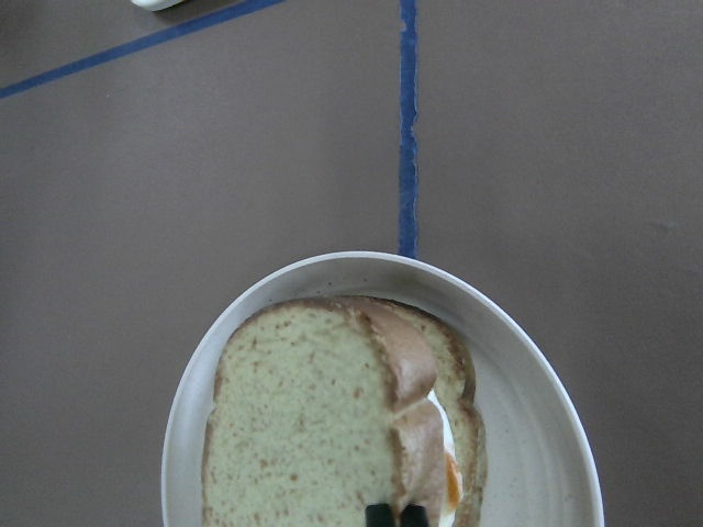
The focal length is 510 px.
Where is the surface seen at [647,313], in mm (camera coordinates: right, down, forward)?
(120, 21, 205)

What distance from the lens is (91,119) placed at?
38.3cm

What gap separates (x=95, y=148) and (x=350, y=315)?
12.28 inches

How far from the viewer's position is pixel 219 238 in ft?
1.015

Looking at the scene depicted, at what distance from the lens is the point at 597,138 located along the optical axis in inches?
8.81

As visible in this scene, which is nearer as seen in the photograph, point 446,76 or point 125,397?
point 446,76

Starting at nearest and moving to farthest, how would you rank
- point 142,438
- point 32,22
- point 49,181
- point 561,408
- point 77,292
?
point 561,408 → point 142,438 → point 77,292 → point 49,181 → point 32,22

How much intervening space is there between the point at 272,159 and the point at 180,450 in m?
0.171

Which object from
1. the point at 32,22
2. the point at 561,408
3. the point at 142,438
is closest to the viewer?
the point at 561,408

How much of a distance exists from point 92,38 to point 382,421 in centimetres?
40.1

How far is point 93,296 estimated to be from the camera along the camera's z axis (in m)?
0.350

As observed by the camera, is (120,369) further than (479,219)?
Yes

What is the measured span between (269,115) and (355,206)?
0.087 metres

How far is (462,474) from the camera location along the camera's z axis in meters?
0.199

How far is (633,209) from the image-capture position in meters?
0.213

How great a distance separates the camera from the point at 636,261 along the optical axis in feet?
0.687

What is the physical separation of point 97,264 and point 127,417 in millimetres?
110

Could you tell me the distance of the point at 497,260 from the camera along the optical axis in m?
0.234

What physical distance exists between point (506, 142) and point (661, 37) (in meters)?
0.076

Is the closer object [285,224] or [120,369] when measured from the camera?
[285,224]

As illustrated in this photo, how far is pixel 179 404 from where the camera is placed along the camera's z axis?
27.2 cm

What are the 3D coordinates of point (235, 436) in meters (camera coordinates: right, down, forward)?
(-0.037, 0.055, 0.161)

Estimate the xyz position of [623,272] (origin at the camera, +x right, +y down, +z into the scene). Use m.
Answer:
(0.113, 0.005, 0.211)
